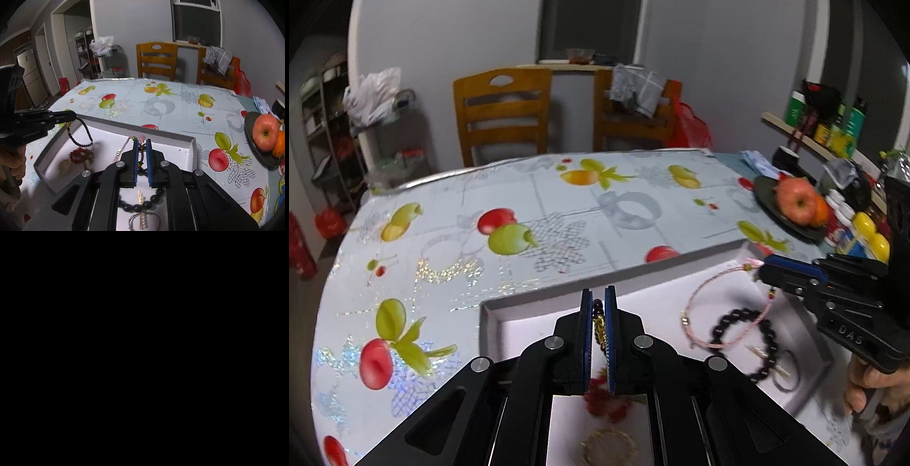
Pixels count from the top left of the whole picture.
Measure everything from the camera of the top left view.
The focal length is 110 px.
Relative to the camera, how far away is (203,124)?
24.8 centimetres

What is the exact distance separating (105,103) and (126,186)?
32.1cm

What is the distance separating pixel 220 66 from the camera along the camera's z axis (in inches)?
27.29

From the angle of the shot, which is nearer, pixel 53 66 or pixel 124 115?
pixel 124 115

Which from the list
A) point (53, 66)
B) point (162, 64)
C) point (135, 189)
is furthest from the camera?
point (53, 66)

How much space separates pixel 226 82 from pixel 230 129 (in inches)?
32.95

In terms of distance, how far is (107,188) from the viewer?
0.178 feet

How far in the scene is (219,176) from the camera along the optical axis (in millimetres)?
142

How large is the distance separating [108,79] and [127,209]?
0.53 m

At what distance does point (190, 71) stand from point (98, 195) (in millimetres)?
1231

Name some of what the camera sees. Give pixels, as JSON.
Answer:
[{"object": "red apple", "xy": [264, 132]}, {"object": "dark plate", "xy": [257, 151]}, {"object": "orange", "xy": [280, 145]}]

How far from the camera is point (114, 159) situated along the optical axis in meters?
0.20

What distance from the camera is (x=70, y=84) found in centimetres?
201.7

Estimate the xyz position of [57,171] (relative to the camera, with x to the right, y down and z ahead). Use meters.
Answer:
(-0.185, 0.121, 0.168)

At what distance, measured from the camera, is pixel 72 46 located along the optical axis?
166.7 cm

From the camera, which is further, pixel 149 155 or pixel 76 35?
pixel 76 35

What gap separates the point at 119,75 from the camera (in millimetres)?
1131

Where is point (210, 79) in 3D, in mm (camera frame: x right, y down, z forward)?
(640, -345, 826)
